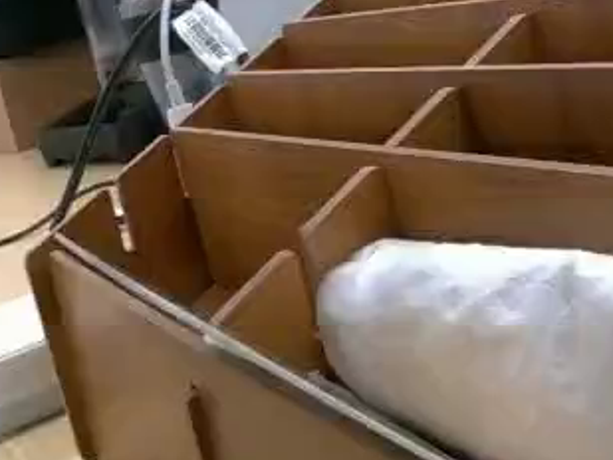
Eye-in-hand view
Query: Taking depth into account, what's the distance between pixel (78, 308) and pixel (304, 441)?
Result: 4.2 inches
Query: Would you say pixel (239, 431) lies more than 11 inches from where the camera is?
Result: no
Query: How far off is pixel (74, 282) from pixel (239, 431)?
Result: 3.3 inches
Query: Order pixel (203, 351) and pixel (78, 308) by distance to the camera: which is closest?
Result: pixel (203, 351)
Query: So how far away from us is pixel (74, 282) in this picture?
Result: 8.5 inches
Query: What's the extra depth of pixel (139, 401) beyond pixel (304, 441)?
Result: 2.6 inches
